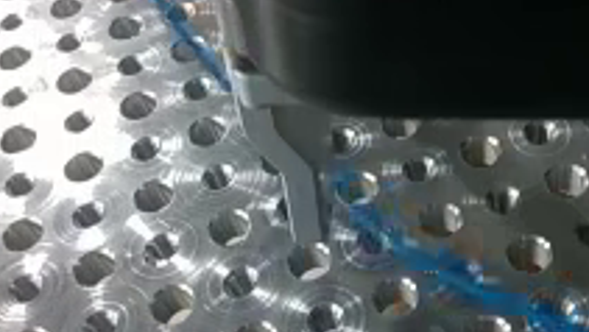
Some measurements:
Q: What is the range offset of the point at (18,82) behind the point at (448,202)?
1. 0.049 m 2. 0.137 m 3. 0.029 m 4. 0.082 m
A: 1
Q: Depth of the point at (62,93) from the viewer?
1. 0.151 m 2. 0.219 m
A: 2
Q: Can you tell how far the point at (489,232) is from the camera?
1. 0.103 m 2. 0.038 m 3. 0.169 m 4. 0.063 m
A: 3
